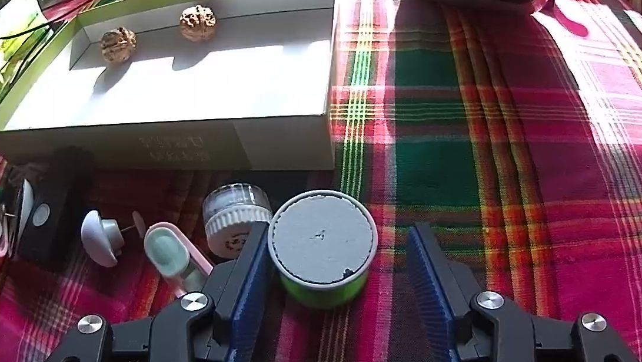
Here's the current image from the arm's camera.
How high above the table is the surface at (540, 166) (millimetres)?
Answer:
0
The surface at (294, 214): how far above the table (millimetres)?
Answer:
34
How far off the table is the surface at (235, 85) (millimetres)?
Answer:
0
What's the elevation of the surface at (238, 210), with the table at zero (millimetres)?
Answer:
25
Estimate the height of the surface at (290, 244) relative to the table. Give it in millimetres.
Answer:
33
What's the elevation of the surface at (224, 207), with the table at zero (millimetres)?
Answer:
25
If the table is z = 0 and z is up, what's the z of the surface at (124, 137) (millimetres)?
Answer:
28
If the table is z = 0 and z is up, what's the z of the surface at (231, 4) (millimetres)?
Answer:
16
